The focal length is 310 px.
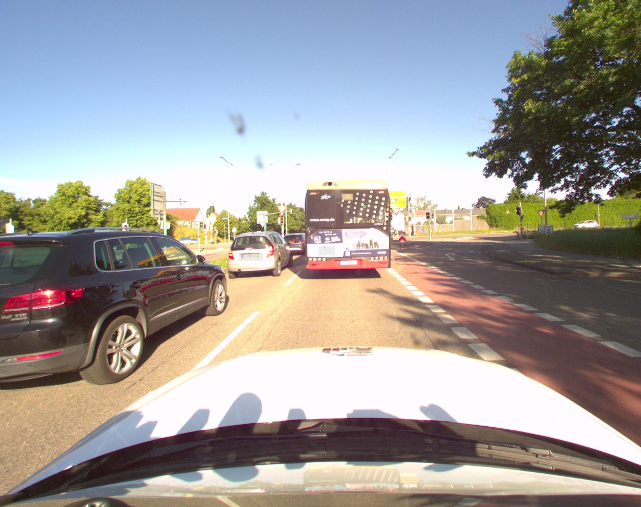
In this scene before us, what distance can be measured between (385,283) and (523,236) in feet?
87.5

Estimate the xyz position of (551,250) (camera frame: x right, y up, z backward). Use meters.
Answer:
(11.90, 0.13, -15.11)

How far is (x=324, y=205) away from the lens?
9092 millimetres

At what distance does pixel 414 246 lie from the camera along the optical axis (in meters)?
24.1

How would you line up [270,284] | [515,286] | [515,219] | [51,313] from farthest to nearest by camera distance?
[515,219], [270,284], [515,286], [51,313]

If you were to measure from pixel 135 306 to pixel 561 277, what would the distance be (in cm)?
1092

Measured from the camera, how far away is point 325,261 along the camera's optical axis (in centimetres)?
925

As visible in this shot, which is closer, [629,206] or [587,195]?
[587,195]

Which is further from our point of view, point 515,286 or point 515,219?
point 515,219

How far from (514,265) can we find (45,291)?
1362 cm

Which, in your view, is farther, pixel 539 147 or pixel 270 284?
pixel 539 147

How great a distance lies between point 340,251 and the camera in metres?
9.16

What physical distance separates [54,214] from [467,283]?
6986 centimetres

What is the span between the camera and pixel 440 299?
6624mm

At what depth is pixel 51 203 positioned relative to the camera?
192 feet

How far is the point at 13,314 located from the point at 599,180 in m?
21.1

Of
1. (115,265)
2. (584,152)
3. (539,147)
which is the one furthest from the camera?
(539,147)

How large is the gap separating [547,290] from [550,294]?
0.62 m

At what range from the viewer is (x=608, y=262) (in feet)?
33.7

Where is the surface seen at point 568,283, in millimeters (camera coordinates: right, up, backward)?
(6813, -809, -8084)

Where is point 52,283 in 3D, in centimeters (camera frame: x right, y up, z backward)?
(-242, -26, -306)

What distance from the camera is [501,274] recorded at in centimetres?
981

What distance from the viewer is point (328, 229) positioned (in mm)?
9182
